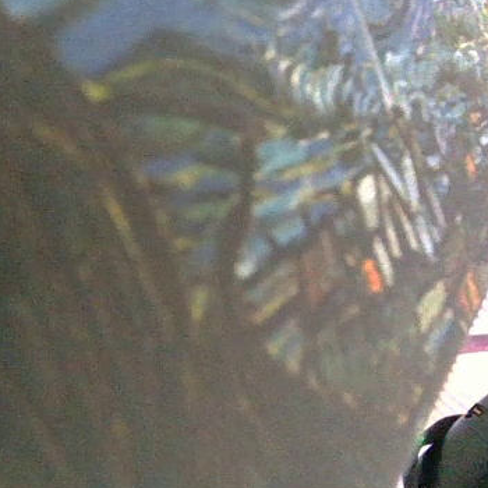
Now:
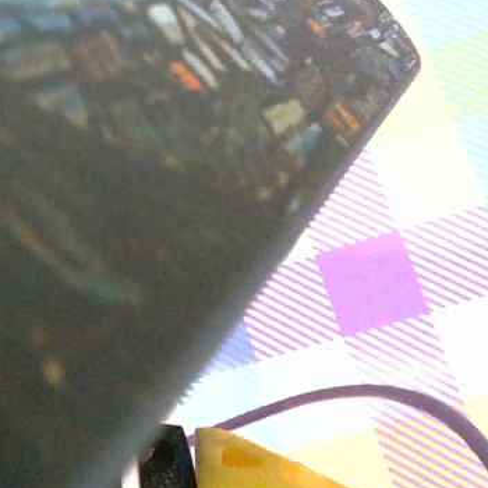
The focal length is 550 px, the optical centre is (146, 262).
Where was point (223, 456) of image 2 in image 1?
moved
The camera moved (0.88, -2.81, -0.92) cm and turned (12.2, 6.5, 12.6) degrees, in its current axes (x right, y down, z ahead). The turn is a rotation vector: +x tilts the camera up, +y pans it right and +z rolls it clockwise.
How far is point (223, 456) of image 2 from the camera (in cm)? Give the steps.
In image 1: it moved, so can't triangulate
Depth by eye ≈ 8.1 cm
